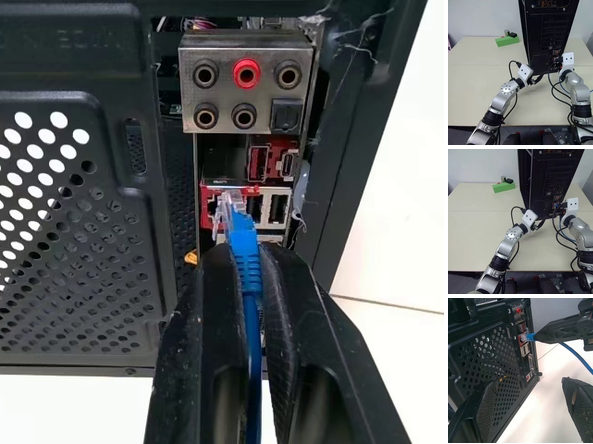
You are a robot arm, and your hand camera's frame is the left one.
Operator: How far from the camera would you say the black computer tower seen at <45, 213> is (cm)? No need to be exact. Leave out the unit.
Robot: 13
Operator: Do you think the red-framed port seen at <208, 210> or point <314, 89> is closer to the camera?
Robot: point <314, 89>
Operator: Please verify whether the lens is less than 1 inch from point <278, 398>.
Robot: no
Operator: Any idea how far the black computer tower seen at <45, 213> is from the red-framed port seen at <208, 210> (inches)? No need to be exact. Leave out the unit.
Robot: 2
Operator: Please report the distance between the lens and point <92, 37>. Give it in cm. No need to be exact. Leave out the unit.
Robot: 9
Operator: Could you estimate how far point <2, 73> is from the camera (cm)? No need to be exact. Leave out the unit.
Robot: 10
